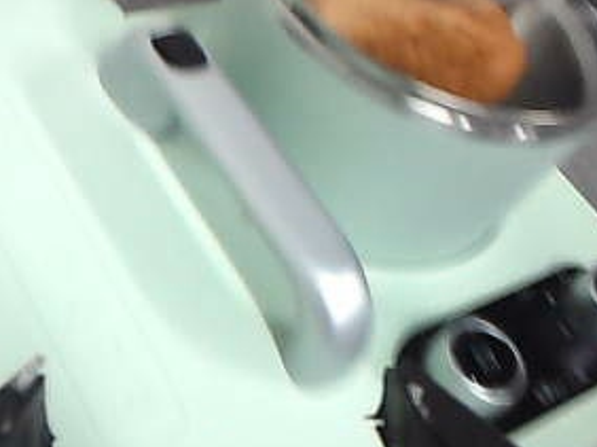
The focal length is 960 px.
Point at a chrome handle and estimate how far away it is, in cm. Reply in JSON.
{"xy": [301, 272], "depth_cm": 28.4}
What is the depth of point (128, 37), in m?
0.340
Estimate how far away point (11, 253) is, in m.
0.299
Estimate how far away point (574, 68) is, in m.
0.398
